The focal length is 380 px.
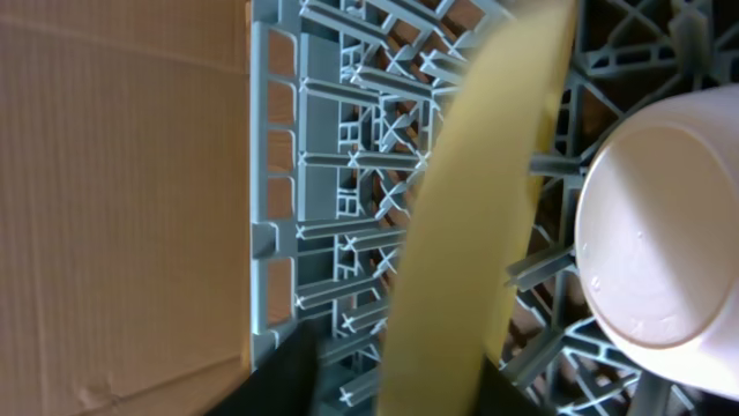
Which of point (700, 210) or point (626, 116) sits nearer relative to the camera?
point (700, 210)

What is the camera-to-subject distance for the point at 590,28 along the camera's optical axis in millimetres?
212

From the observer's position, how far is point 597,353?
0.217 m

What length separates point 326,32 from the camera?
1.081 feet

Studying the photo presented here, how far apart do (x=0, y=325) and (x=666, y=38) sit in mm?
542

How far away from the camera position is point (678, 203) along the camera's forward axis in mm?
121

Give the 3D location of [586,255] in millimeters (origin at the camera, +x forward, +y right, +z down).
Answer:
(168, 96, 21)

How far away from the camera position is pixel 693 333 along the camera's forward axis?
0.113 m

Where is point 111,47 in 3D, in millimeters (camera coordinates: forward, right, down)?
(374, -263, -162)

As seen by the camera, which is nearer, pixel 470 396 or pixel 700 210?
pixel 470 396

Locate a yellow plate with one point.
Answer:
[473,231]

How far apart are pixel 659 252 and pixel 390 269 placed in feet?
0.692

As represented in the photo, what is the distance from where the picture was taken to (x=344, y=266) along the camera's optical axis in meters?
0.352

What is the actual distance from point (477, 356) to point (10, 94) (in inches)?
17.39

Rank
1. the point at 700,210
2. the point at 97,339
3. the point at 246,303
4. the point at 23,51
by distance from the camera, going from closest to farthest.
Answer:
1. the point at 700,210
2. the point at 23,51
3. the point at 97,339
4. the point at 246,303

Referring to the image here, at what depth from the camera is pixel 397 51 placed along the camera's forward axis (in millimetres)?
301

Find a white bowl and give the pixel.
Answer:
(663, 231)

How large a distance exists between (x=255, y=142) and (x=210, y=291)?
265 millimetres

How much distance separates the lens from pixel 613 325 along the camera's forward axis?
148mm
